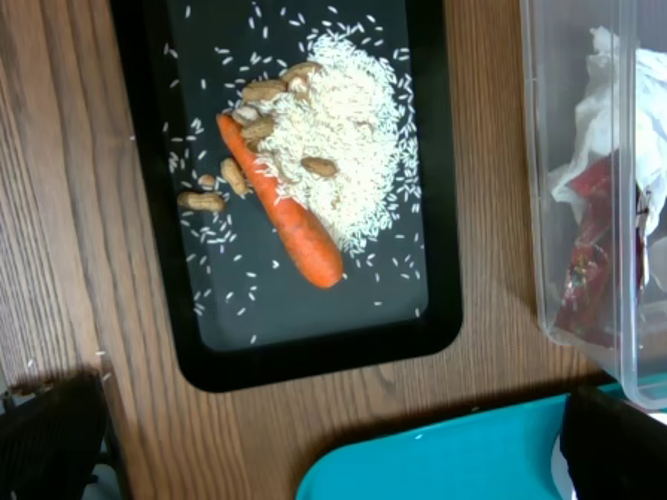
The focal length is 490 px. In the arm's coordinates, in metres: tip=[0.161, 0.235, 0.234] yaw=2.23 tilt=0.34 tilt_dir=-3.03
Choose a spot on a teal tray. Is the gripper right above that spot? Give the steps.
Teal tray: at (477, 456)
Where the gripper would land: (269, 226)
Error right in the picture ≈ 0.164 m
Error up in the picture ≈ -0.193 m
Picture right, in the arm's axes = (cos(yaw), sin(yaw)) = (cos(2.23), sin(2.23)) = (-0.612, 0.790)
Picture up, in the arm's axes = (-sin(yaw), cos(yaw)) = (-0.790, -0.612)
Move = error right × picture right + error up × picture up = 0.164 × (-0.612, 0.790) + (-0.193) × (-0.790, -0.612) = (0.052, 0.248) m
Target = tip + move = (0.161, 0.235) + (0.052, 0.248) = (0.213, 0.483) m
Length of the move = √(0.052² + 0.248²) = 0.253 m
Lined up (within 0.02 m)? 0.253 ≥ 0.02, so no
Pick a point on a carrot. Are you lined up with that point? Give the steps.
Carrot: at (311, 249)
Where the gripper would land: (269, 226)
Error right in the picture ≈ 0.026 m
Error up in the picture ≈ -0.012 m
Picture right, in the arm's axes = (cos(yaw), sin(yaw)) = (cos(2.23), sin(2.23)) = (-0.612, 0.790)
Picture up, in the arm's axes = (-sin(yaw), cos(yaw)) = (-0.790, -0.612)
Move = error right × picture right + error up × picture up = 0.026 × (-0.612, 0.790) + (-0.012) × (-0.790, -0.612) = (-0.006, 0.028) m
Target = tip + move = (0.161, 0.235) + (-0.006, 0.028) = (0.155, 0.263) m
Length of the move = √((-0.006)² + 0.028²) = 0.029 m
Lined up (within 0.02 m)? 0.029 ≥ 0.02, so no
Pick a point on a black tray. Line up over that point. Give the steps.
Black tray: at (384, 319)
Where the gripper would land: (269, 226)
Error right in the picture ≈ 0.082 m
Error up in the picture ≈ -0.072 m
Picture right, in the arm's axes = (cos(yaw), sin(yaw)) = (cos(2.23), sin(2.23)) = (-0.612, 0.790)
Picture up, in the arm's axes = (-sin(yaw), cos(yaw)) = (-0.790, -0.612)
Move = error right × picture right + error up × picture up = 0.082 × (-0.612, 0.790) + (-0.072) × (-0.790, -0.612) = (0.007, 0.109) m
Target = tip + move = (0.161, 0.235) + (0.007, 0.109) = (0.168, 0.344) m
Length of the move = √(0.007² + 0.109²) = 0.109 m
Lined up before moving (within 0.02 m)? 0.109 ≥ 0.02, so no
